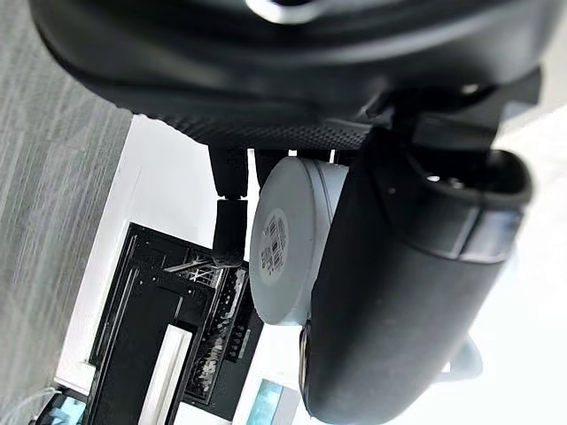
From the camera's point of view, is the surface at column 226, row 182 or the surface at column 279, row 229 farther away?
The surface at column 226, row 182

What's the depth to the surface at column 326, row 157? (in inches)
4.3in

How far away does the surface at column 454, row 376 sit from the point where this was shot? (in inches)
3.9in

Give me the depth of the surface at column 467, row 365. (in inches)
4.0in

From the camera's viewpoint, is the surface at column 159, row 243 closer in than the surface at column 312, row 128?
No

